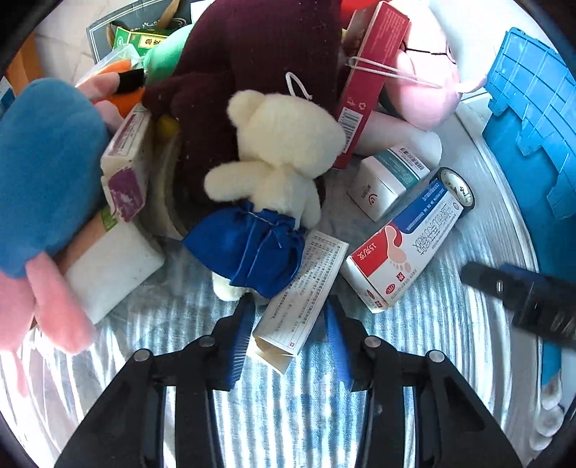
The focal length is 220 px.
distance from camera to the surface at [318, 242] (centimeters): 13
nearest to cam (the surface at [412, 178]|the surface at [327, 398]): surface at [327, 398]
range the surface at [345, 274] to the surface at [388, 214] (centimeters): 7
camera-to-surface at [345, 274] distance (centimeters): 14
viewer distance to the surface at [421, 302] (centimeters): 14
